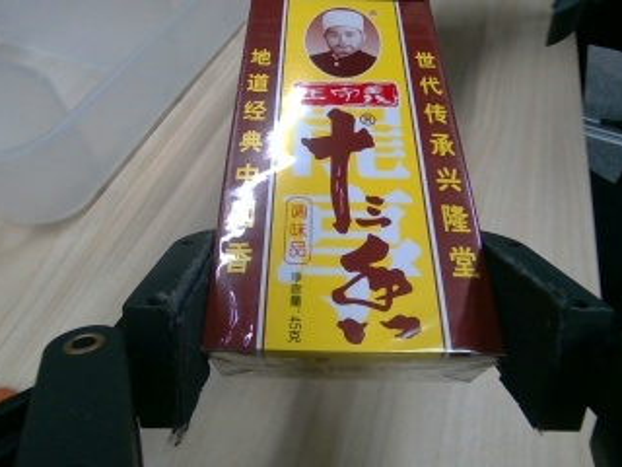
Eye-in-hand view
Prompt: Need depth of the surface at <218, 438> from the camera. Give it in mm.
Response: ~143 mm

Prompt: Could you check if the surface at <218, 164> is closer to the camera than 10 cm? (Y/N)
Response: N

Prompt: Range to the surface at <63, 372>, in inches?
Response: ~2.3 in

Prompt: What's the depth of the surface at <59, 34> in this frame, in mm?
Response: ~267 mm

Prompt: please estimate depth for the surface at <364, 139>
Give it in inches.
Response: ~4.0 in

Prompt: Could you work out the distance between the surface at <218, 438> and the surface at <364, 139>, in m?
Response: ~0.110 m

